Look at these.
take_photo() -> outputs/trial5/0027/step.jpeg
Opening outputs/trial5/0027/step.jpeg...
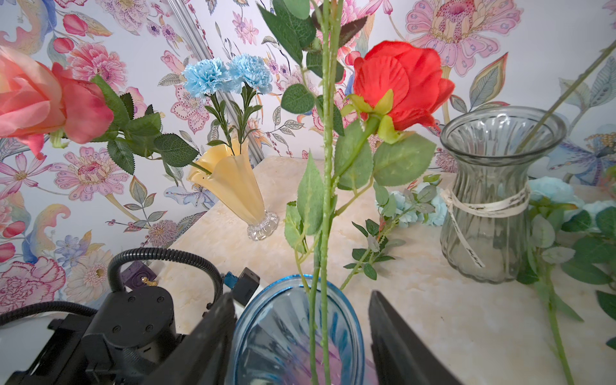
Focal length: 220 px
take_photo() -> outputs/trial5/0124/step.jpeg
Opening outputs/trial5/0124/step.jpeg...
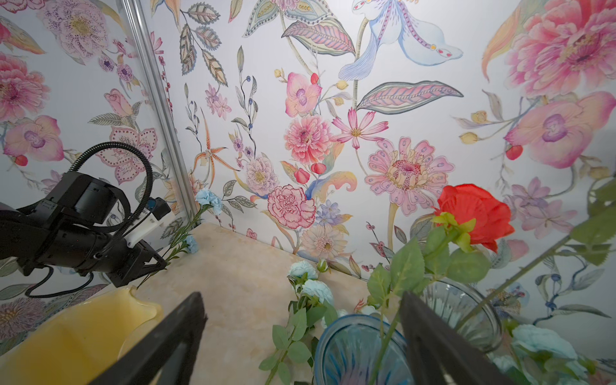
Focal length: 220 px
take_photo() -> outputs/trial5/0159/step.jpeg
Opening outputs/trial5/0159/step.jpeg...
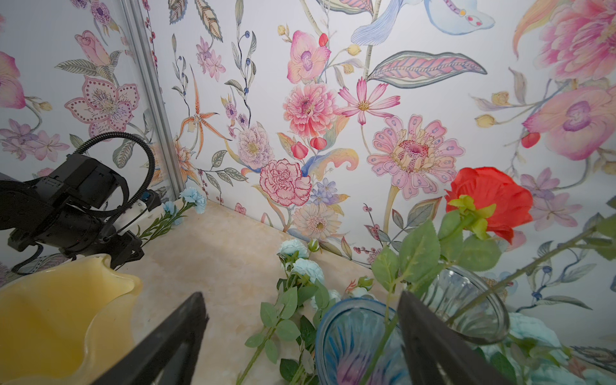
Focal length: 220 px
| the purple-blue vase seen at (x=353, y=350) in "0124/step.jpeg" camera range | 23.3 cm |
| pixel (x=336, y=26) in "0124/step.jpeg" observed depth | 38.5 cm |
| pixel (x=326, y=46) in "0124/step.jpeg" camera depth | 40.5 cm |
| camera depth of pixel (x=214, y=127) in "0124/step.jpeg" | 62.0 cm |
